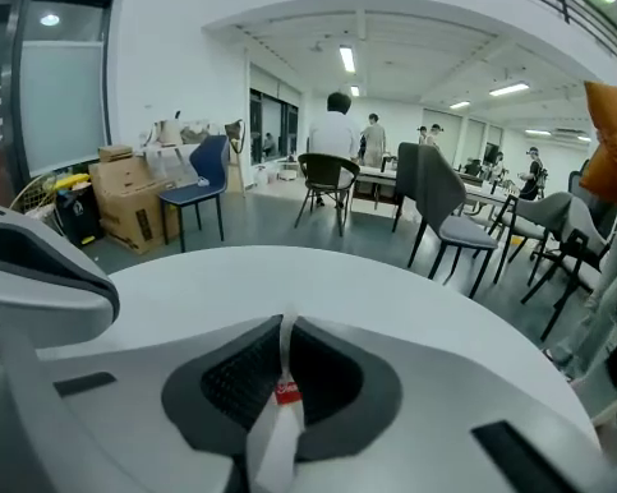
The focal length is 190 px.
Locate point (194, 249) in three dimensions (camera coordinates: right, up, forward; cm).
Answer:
(-88.6, -4.5, 136.3)

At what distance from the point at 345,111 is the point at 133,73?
220.9 centimetres

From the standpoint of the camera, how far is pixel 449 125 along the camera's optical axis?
14.713ft

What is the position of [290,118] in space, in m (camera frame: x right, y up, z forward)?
(-0.438, 3.577, 4.643)

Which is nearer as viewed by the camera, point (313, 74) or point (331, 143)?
point (331, 143)

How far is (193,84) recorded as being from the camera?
68.21 inches

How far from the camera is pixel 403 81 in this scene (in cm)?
369.2

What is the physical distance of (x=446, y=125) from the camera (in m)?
4.511

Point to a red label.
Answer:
(282, 396)

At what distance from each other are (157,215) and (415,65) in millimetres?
5230

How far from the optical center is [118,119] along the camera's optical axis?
108.7cm

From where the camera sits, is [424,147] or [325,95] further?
[325,95]

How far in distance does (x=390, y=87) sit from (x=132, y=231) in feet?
21.786

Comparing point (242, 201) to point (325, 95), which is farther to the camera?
point (325, 95)

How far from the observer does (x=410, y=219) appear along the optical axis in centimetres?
224.4

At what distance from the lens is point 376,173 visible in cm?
200.3

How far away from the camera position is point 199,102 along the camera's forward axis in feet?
6.430

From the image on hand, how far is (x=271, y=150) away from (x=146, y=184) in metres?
4.137
